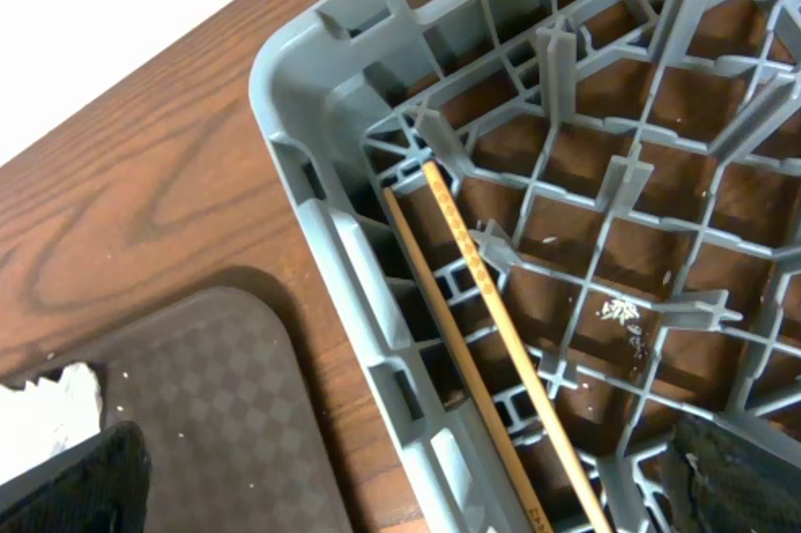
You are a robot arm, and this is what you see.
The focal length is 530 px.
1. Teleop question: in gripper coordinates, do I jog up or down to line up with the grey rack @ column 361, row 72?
Go up.
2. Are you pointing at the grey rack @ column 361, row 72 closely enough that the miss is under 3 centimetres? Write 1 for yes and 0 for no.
0
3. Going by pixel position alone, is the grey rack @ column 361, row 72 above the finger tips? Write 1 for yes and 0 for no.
1.
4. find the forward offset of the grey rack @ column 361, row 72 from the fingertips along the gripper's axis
Close to 18.4 centimetres.
